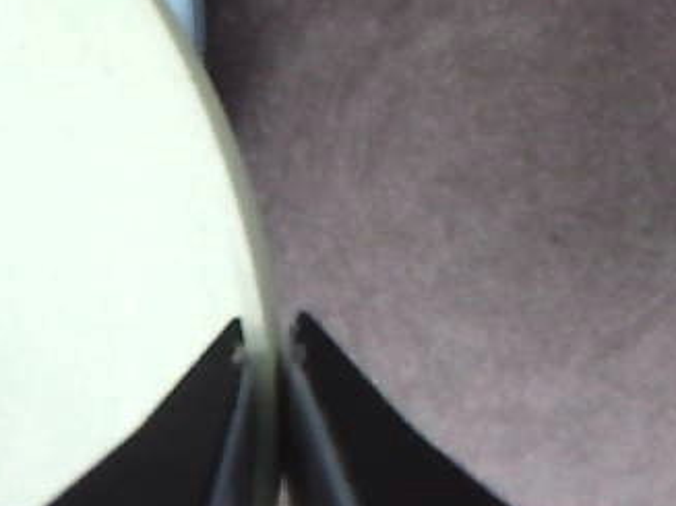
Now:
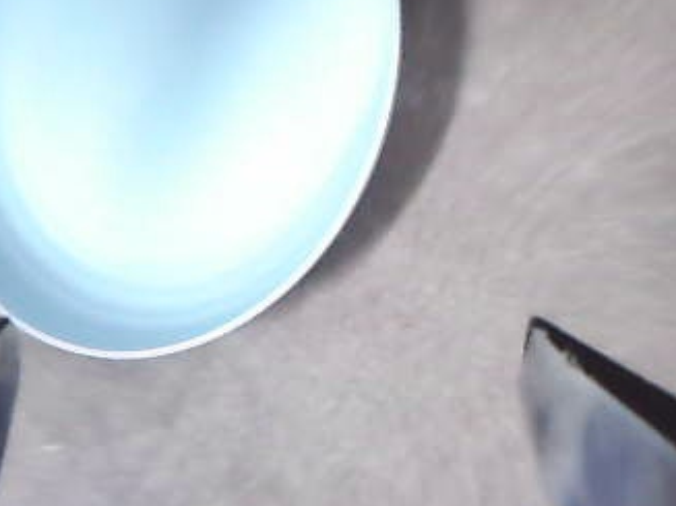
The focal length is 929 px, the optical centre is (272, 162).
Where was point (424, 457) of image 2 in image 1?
hidden
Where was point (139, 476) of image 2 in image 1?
hidden
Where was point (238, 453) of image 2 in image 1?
hidden
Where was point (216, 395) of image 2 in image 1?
hidden
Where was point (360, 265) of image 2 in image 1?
hidden
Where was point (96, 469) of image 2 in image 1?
hidden
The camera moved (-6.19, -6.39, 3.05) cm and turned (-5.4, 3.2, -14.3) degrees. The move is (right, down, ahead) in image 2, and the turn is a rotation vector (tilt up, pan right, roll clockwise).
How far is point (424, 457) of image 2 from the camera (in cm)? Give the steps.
Same point in image 1: hidden, so can't triangulate
Depth by eye: about 28.0 cm
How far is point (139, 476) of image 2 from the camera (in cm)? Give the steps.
Same point in image 1: hidden, so can't triangulate
Depth by eye: about 32.6 cm
